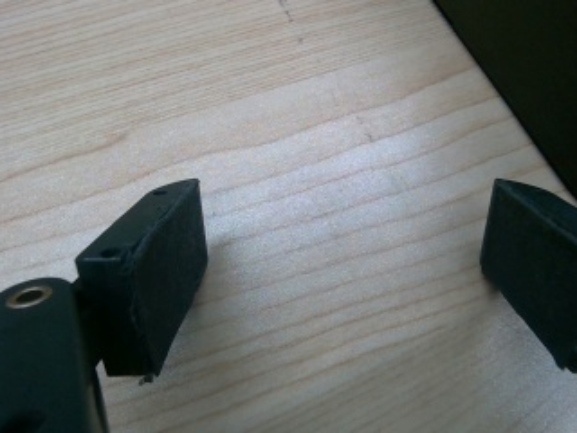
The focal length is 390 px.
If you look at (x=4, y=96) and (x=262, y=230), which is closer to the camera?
(x=262, y=230)

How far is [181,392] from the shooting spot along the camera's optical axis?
0.091 m

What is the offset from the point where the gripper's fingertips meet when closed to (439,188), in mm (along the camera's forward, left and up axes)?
(2, -30, 3)

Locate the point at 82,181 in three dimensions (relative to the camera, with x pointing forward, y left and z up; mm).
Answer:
(117, 59, 10)

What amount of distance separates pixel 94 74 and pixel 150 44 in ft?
0.070

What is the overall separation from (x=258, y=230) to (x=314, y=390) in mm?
43

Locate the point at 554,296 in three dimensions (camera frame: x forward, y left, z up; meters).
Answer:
(0.067, -0.049, -0.015)

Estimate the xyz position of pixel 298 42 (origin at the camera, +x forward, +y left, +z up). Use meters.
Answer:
(0.136, -0.004, 0.060)

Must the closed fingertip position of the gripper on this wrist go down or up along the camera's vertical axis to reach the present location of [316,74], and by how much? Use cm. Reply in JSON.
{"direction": "up", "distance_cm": 4.2}

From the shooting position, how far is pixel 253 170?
11.5cm

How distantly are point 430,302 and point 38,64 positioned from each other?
145 millimetres

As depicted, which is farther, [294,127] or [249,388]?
[294,127]

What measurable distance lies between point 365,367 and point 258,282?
0.033 m

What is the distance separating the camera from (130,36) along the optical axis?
0.462 feet

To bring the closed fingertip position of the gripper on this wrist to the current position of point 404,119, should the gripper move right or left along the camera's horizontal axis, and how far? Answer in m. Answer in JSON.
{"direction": "right", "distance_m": 0.023}

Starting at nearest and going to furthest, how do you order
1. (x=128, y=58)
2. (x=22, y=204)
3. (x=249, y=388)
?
(x=249, y=388)
(x=22, y=204)
(x=128, y=58)

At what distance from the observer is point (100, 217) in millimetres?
111

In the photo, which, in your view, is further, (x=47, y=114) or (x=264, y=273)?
(x=47, y=114)

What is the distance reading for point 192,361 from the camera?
0.094 metres

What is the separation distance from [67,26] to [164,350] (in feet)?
0.424

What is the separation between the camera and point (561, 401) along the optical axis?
84 mm

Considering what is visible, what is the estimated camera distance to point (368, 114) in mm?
121

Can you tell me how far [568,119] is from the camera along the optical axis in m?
0.098

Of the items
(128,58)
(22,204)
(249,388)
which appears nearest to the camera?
(249,388)

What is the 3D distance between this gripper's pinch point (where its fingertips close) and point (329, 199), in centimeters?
0.3

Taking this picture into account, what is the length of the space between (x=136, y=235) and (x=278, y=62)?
8.7cm

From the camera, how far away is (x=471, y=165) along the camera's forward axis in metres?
0.111
